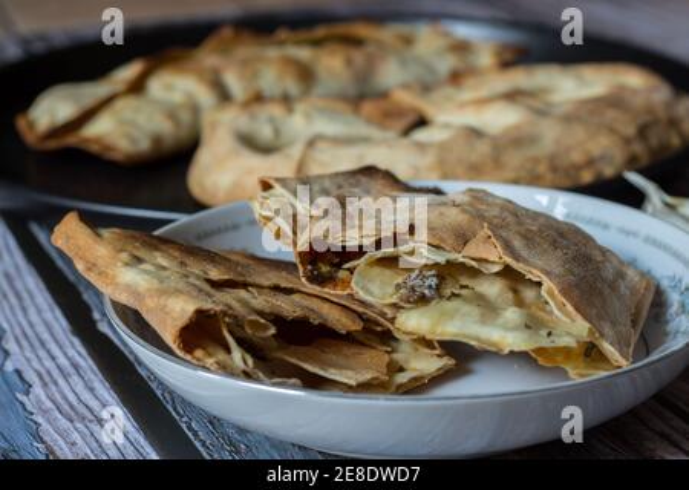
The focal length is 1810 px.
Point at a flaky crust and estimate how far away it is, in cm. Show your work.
Pixel: (245, 314)
Edge pixels: (52, 241), (432, 375)
Span in the image = sqrt((432 - 52)^2 + (375 - 241)^2) = 403 px
Actual span ≈ 12.5 cm
Depth = focal length * actual span / span in the image = 1810 * 12.5 / 403 = 56.1 cm
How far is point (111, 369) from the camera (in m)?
0.623
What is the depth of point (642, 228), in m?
0.633
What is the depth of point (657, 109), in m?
0.796
